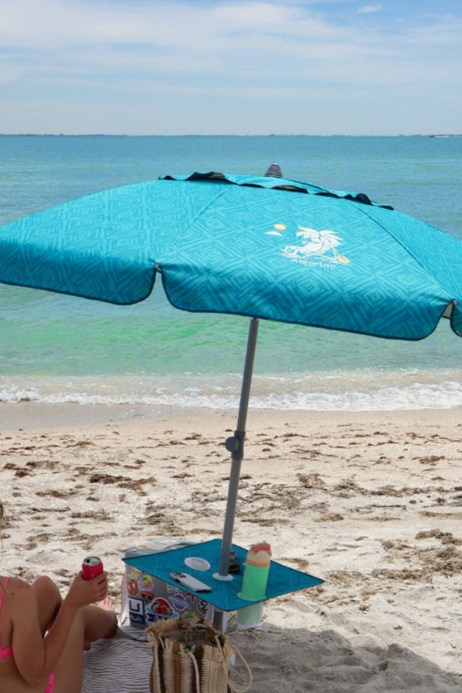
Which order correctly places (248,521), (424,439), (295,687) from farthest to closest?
(424,439) → (248,521) → (295,687)

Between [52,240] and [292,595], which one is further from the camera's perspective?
[292,595]

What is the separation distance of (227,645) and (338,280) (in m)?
1.76

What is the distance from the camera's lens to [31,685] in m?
3.45

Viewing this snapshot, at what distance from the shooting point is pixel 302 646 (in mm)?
4403

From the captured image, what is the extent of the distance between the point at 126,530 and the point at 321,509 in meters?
1.52

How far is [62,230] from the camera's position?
3215mm

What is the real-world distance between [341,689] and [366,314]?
2.11m

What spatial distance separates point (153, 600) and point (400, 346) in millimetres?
10797

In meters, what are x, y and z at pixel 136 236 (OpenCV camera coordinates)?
(-0.34, -0.39, 3.05)

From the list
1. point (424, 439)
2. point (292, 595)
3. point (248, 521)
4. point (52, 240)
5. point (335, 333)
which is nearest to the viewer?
point (52, 240)

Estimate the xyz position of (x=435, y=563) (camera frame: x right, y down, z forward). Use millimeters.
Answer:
(1273, 1354, 5414)

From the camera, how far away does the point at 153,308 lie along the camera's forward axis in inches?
714

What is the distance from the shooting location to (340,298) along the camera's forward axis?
8.97ft

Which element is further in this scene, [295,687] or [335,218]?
[295,687]

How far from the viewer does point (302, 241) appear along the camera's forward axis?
306cm

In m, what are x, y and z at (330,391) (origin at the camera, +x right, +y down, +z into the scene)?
(1.42, 0.65, 12.41)

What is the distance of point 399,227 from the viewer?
134 inches

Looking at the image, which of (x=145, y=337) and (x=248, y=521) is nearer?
(x=248, y=521)

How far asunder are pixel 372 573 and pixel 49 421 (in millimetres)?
6358

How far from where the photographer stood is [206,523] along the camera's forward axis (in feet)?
20.2

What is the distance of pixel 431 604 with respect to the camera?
16.0ft

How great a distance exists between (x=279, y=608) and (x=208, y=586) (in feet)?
3.53
